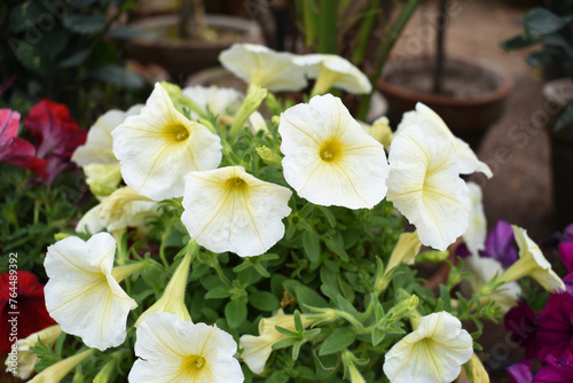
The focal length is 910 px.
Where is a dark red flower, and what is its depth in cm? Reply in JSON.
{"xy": [54, 134], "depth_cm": 78.6}
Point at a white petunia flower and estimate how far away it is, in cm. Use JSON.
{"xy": [428, 186], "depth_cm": 63.3}
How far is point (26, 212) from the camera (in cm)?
79.4
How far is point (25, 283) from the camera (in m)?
0.684
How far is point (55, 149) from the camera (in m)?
0.784
